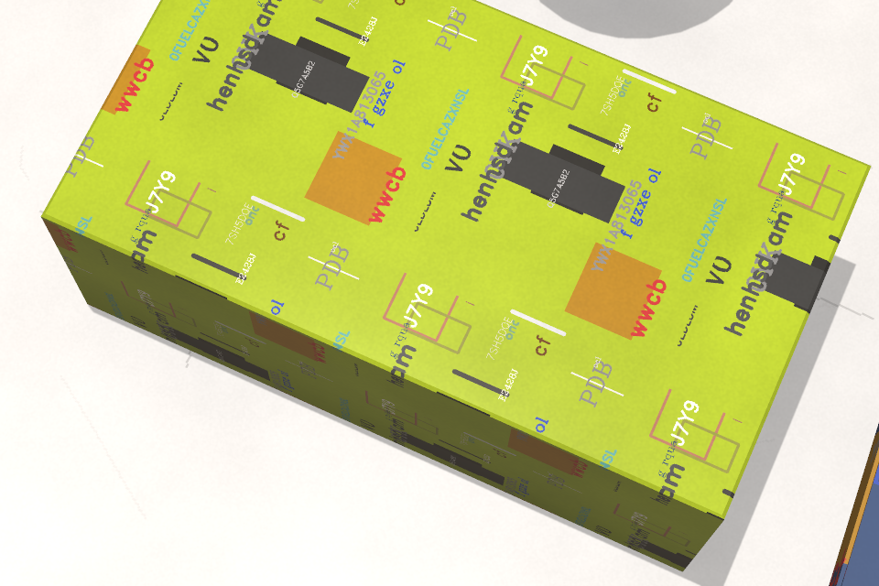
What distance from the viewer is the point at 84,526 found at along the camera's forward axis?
0.465 meters

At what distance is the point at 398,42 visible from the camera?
1.420 ft

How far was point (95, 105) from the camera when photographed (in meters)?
0.498

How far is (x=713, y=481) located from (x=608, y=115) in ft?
0.276

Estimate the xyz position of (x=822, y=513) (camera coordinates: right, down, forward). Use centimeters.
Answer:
(9.2, 5.3, 46.8)

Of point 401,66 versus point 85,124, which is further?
point 85,124

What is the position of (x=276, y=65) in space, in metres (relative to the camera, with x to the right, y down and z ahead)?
(-0.036, -0.050, 0.431)

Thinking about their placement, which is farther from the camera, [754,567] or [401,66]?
[754,567]

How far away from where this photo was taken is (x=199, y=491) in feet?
1.535

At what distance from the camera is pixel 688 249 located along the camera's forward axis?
419mm

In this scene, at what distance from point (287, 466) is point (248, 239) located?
74 mm

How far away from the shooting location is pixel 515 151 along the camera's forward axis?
425mm

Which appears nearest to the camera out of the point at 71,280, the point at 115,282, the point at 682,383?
the point at 682,383

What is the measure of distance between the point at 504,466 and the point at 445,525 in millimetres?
30

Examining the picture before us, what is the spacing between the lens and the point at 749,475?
471 millimetres

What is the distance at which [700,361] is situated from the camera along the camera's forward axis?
41.2 centimetres

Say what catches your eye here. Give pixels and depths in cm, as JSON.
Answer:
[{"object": "box", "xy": [463, 244], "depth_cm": 41.9}]

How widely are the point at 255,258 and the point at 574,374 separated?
73 millimetres
